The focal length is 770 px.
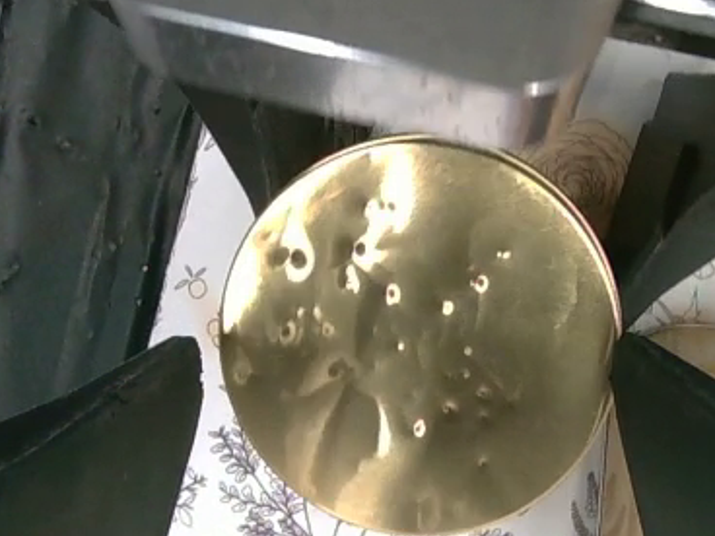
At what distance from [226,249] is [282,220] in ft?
0.25

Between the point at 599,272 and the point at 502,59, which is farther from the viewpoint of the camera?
the point at 599,272

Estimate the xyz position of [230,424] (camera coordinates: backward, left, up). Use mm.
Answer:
(-234, 38, -47)

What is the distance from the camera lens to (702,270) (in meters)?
0.20

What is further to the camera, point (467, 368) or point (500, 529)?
point (500, 529)

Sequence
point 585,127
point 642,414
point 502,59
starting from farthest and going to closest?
point 585,127, point 642,414, point 502,59

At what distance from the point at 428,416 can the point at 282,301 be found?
0.04 metres

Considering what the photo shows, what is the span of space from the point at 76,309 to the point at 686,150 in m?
0.18

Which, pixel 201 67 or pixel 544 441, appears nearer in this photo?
pixel 201 67

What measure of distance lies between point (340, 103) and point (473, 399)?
0.10m

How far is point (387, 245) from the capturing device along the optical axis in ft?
0.49

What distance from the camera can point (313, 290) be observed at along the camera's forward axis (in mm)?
155

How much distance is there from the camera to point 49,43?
23.1 cm

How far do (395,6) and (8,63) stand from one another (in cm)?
21.5

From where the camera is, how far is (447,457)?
154 mm

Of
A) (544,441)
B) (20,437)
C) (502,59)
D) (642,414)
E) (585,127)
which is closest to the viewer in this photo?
(502,59)

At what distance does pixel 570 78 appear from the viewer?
5.6 cm

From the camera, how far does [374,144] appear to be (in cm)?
14.9

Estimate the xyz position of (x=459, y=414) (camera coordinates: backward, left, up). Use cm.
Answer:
(-15.2, -2.1, -2.9)

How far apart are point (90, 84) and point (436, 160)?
0.429 feet

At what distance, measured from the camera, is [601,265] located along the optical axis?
0.473 feet

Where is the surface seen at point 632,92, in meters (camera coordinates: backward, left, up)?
(-0.203, -0.075, 0.048)

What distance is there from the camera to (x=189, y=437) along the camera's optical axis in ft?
0.48
